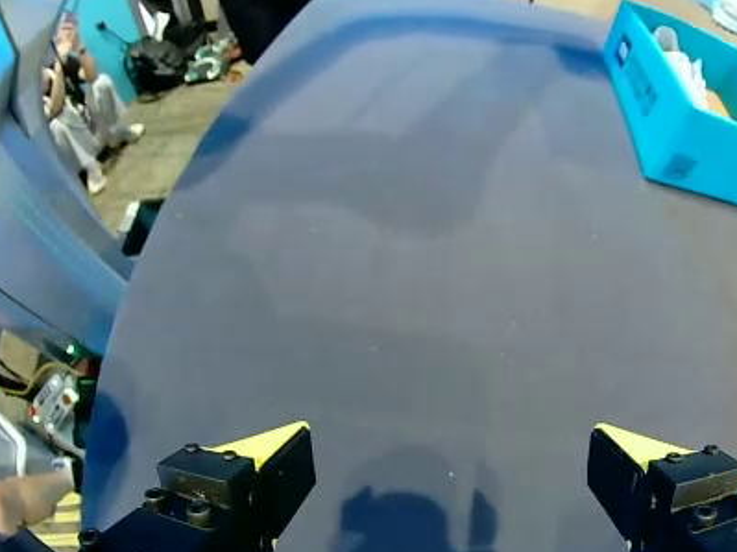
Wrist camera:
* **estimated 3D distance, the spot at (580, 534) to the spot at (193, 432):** 37cm
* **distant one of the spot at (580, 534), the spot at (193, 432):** The spot at (193, 432)
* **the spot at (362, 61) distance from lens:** 59cm
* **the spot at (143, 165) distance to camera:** 172cm
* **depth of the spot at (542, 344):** 34cm
